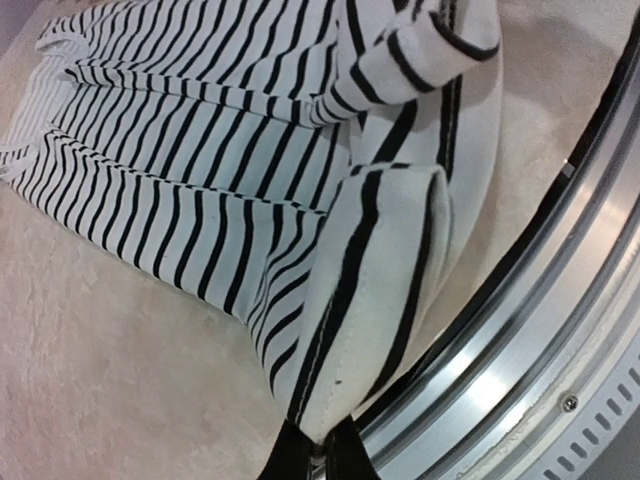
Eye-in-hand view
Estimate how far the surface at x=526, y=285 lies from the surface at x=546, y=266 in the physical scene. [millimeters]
16 millimeters.

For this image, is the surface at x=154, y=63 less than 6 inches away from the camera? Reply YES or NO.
NO.

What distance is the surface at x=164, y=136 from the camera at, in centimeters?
21.6 centimeters.

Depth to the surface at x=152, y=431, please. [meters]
0.193 meters.

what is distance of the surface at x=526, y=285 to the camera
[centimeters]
15.7 centimeters.

